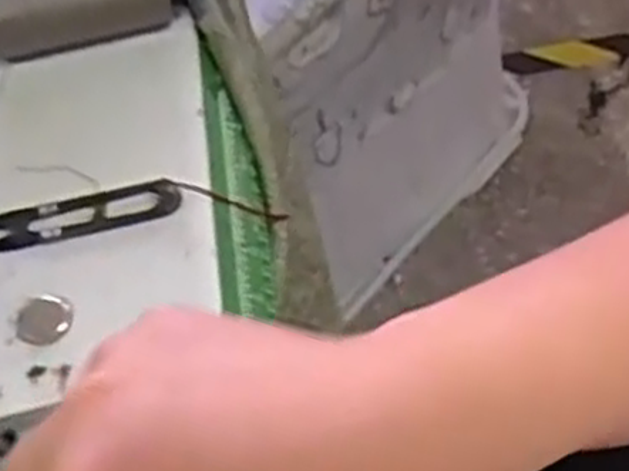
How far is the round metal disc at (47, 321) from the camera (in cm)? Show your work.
Edges: (14, 321), (73, 321)
Physical size ≈ 2.7 cm
Apparent size = 73 - 14 = 59 px
Focal length ≈ 1030 px
Distance from the camera = focal length × physical size / apparent size = 1030 × 2.7 / 59 = 47.1 cm
